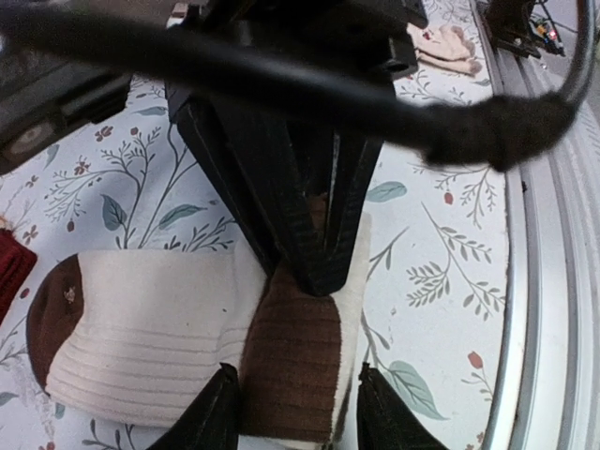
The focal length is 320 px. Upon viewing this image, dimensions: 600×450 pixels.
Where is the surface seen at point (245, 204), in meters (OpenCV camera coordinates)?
(-0.018, -0.005, 0.109)

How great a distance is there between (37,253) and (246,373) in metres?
0.152

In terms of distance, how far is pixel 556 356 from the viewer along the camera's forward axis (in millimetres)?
109

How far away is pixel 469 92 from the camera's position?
22.6 centimetres

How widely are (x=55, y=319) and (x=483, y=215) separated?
0.739ft

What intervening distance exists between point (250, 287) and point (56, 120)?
9.1cm

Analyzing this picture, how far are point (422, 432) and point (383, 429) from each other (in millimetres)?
11

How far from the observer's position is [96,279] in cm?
13.1

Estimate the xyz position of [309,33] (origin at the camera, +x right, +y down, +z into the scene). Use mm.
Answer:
(4, -55, 84)

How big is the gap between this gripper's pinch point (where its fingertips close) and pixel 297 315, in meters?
0.022

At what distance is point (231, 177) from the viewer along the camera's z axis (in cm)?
10.6

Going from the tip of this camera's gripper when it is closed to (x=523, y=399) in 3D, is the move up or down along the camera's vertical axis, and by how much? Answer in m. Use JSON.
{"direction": "down", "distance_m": 0.027}

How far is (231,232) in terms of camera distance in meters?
0.154

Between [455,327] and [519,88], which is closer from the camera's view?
[455,327]

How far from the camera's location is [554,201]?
160mm

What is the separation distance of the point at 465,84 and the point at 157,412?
1.002 feet

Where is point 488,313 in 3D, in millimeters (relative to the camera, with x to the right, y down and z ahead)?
(88, 43, 125)

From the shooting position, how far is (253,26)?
77 millimetres

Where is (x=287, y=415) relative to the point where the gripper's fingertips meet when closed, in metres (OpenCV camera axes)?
(-0.003, 0.005, -0.013)

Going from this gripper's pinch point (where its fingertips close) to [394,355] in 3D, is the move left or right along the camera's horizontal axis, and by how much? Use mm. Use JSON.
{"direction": "right", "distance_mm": 39}

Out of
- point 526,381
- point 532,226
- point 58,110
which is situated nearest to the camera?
point 58,110

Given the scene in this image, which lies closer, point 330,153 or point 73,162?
point 330,153

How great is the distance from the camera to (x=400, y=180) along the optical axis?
17.0 centimetres

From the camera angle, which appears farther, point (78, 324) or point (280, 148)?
point (78, 324)

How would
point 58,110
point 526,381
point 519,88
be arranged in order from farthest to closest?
1. point 519,88
2. point 526,381
3. point 58,110

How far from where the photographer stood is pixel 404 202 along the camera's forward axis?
0.161 metres

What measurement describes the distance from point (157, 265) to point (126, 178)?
0.072 metres
